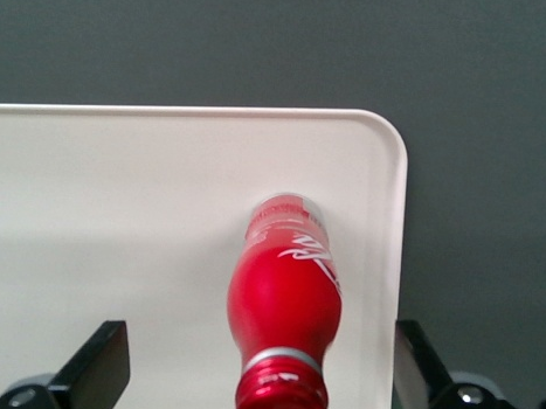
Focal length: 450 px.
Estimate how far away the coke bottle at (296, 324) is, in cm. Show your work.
True size ≈ 4.2 cm
Opposite edges: (229, 324), (338, 324)
Size in the image = 338 - 229 = 109 px
Depth = focal length * true size / size in the image = 450 * 4.2 / 109 = 17.3 cm
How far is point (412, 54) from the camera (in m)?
0.287
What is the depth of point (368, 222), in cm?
30.6
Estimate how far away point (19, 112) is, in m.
0.291
